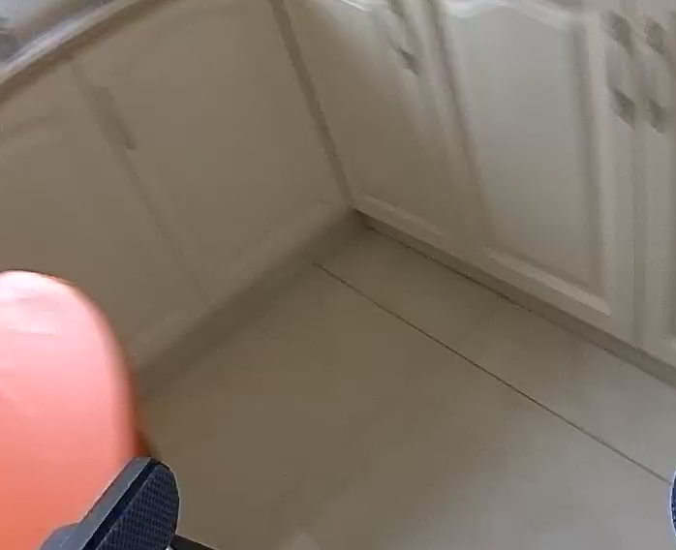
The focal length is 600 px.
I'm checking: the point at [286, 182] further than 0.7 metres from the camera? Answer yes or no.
Yes.

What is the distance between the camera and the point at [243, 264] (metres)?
1.40 metres.

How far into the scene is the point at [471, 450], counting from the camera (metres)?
1.02 metres.

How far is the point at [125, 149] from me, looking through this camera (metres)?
1.12 metres.

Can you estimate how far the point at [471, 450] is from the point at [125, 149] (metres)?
0.87 metres.

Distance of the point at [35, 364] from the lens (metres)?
0.37 metres.

